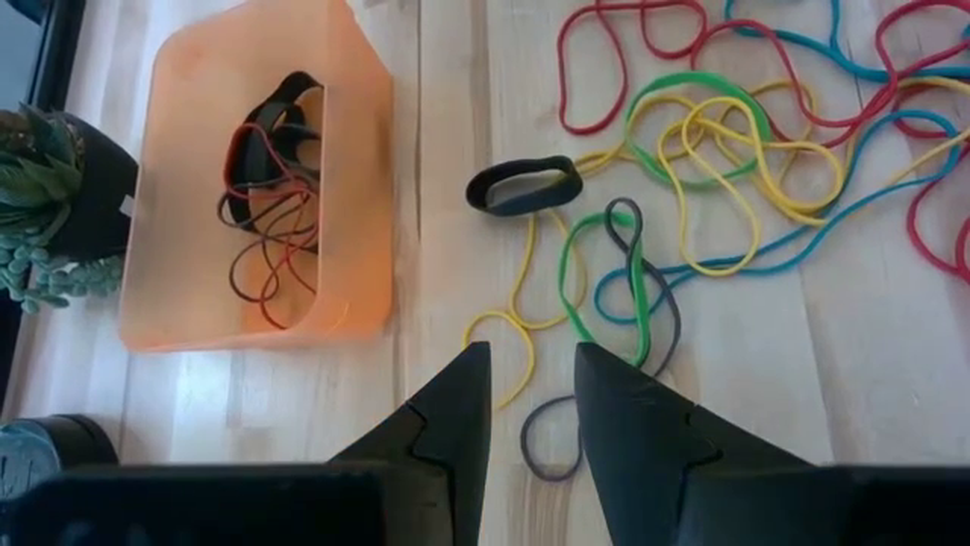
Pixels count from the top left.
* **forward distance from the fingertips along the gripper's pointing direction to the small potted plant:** 19 centimeters.
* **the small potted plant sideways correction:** 26 centimeters left.
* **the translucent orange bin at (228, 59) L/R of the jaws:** Left.
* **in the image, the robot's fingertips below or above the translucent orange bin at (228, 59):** Below.
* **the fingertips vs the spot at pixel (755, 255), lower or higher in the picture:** Lower.
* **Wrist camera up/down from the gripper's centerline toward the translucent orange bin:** Up.
